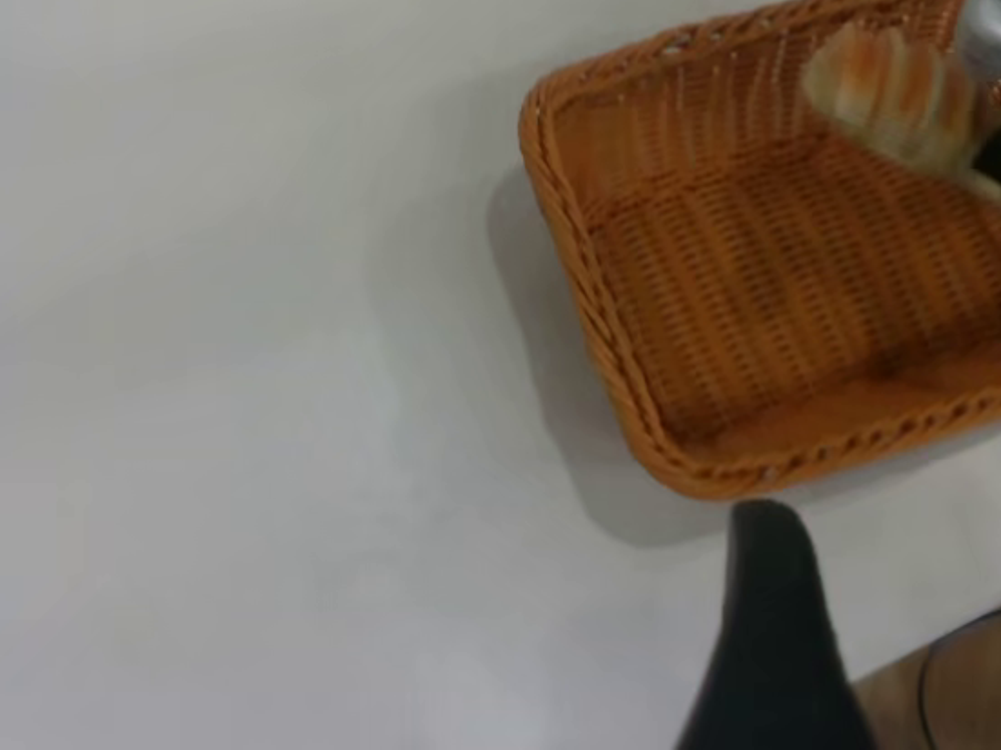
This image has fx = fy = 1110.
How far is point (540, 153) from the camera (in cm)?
45.0
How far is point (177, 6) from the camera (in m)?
0.55
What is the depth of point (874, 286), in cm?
54.4
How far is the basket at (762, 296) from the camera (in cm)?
49.1
